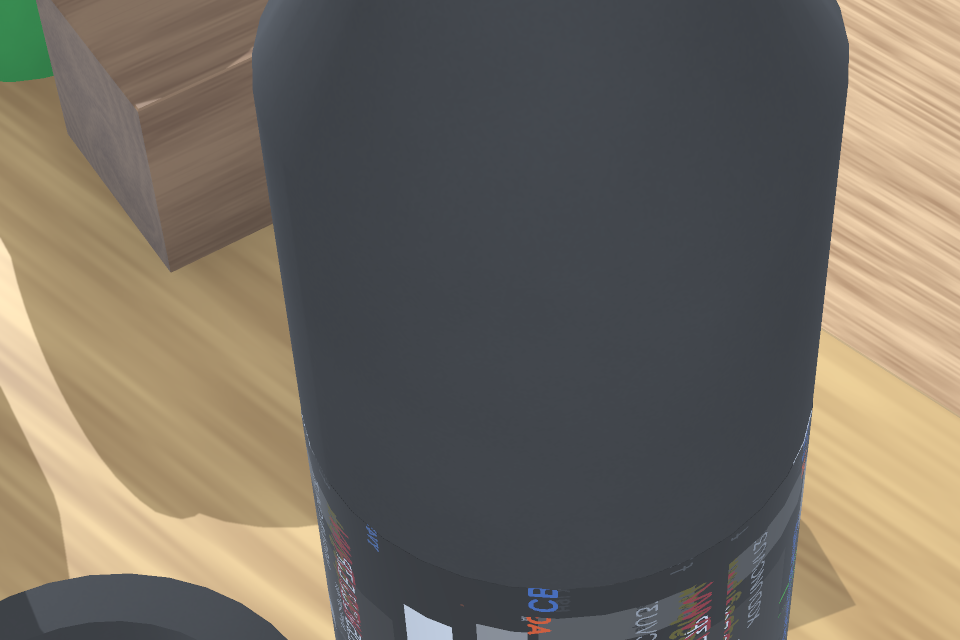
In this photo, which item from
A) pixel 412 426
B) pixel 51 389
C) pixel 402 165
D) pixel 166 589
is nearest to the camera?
pixel 402 165

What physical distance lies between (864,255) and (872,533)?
1.121 meters

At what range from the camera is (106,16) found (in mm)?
620

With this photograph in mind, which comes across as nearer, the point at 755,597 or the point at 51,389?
the point at 755,597

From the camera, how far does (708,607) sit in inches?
16.23

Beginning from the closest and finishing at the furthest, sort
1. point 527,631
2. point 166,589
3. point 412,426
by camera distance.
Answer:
point 412,426, point 527,631, point 166,589

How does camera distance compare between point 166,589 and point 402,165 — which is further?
point 166,589

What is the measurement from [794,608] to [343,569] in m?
0.176

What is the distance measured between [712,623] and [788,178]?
0.103 metres

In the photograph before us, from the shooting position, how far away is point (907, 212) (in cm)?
171.3

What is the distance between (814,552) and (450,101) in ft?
0.921

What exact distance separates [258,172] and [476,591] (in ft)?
0.851

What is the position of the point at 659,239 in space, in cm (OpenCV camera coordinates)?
(2.4, -1.1, 33.5)

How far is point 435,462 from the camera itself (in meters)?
0.375

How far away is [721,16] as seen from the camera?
12.99 inches

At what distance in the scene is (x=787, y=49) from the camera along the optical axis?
1.119 ft

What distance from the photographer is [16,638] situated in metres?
0.519

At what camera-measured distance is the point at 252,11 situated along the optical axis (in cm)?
61.9

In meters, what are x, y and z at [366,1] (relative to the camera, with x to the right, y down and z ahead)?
(-0.015, -0.043, 0.332)

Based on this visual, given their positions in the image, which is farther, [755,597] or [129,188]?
[129,188]

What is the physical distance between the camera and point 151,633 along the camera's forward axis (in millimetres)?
523

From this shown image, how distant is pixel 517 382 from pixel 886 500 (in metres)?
0.257

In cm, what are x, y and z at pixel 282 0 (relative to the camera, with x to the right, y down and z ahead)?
(-2.9, -4.6, 35.6)
